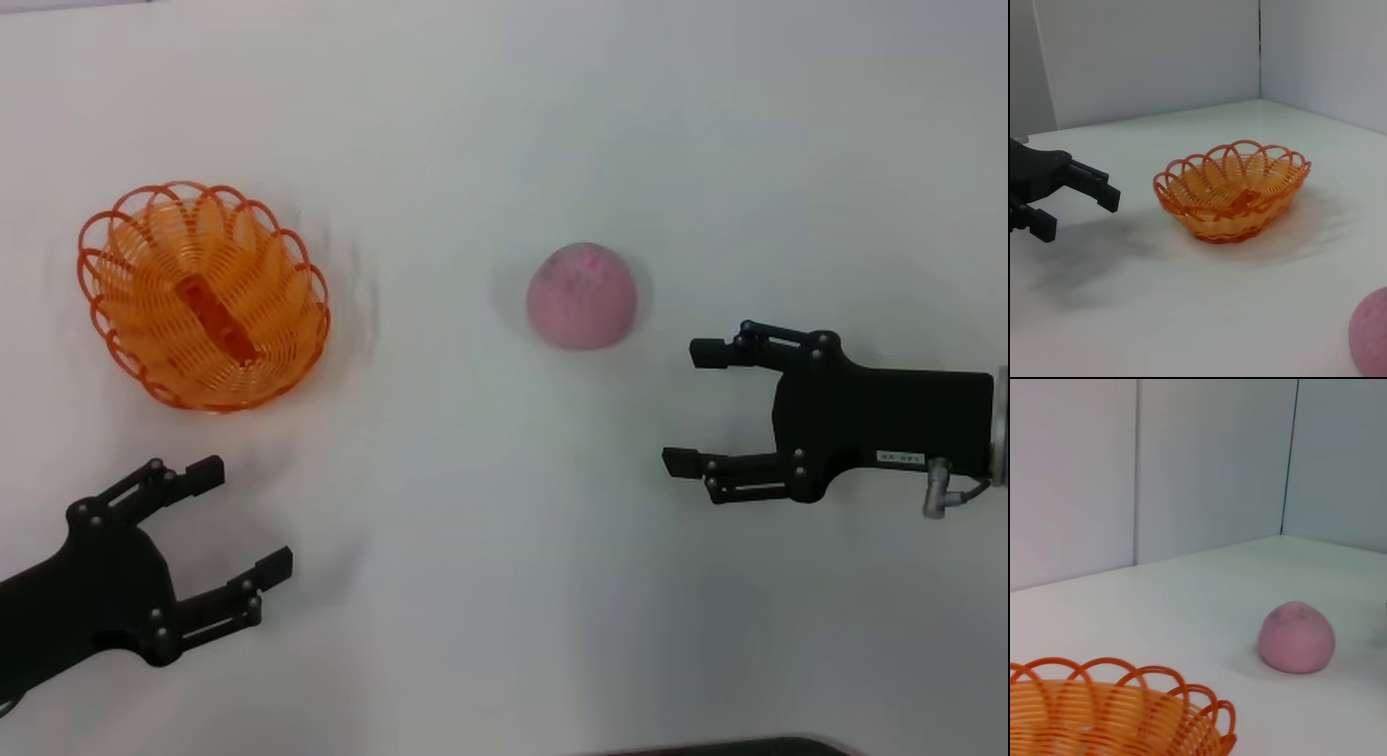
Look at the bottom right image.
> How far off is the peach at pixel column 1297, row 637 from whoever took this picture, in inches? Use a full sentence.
The peach at pixel column 1297, row 637 has a depth from the camera of 14.2 inches.
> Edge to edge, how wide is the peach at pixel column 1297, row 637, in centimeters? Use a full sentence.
The real-world width of the peach at pixel column 1297, row 637 is close to 6.0 centimeters.
